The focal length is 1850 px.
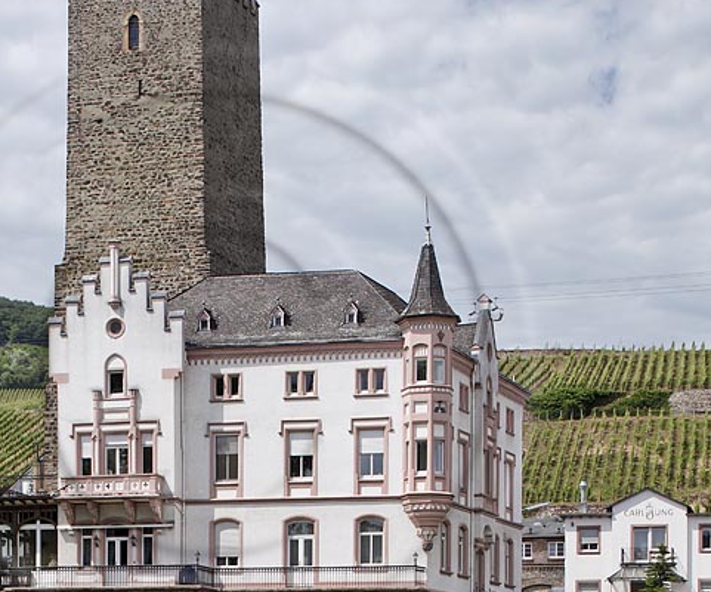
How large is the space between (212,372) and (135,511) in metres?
6.33

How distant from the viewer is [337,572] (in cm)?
7017

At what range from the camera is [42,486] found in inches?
2912

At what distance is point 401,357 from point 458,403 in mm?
3250

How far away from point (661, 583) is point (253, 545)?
19431 mm

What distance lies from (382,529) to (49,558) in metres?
13.6

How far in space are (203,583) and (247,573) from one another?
1.78 metres

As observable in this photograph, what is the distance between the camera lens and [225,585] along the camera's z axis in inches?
2780

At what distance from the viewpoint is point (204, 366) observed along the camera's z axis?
242ft

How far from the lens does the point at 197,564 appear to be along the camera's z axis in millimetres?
71056

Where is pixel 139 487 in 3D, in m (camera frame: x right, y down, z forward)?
(-8.43, 7.49, 71.87)

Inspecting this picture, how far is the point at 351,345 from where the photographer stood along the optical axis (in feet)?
238

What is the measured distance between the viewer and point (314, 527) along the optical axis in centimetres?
7197

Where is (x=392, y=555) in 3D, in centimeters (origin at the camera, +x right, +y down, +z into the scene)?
(142, 992, 7073)

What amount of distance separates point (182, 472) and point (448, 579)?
1119 cm

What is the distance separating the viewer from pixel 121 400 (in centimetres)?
7307

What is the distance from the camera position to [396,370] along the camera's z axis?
72.1 m

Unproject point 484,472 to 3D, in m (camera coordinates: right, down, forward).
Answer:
(5.35, 7.38, 77.68)
